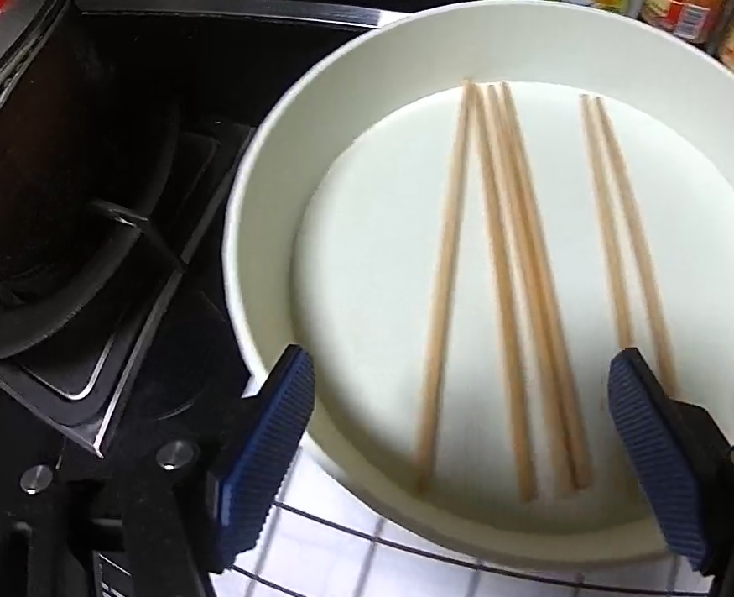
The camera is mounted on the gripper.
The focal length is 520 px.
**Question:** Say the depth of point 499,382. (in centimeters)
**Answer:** The depth is 22.1 centimeters.

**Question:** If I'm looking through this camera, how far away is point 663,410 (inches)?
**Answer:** The camera is 3.3 inches from point 663,410.

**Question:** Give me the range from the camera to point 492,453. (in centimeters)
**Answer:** The camera is 20.8 centimeters from point 492,453.

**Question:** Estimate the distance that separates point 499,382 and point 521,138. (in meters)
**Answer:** Around 0.144 meters, point to point.

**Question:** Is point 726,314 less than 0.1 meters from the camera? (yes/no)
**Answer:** no

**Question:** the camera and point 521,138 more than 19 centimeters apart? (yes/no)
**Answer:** yes

